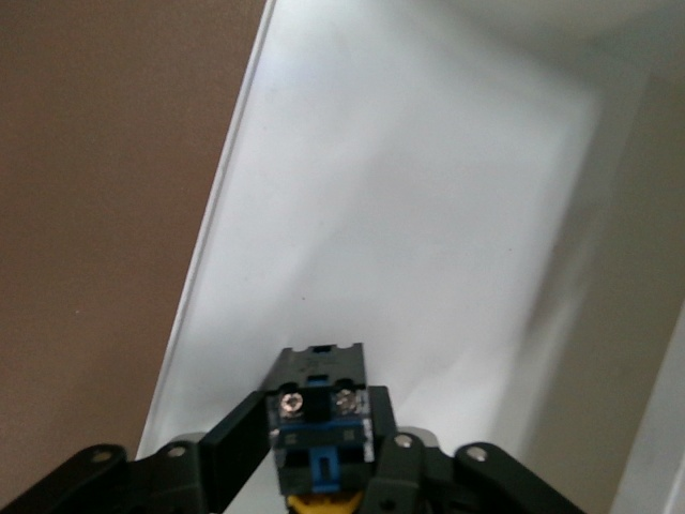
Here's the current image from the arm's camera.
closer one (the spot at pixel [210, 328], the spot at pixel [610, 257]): The spot at pixel [210, 328].
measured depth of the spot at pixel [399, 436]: 4.7 inches.
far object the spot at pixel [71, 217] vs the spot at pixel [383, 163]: The spot at pixel [71, 217].
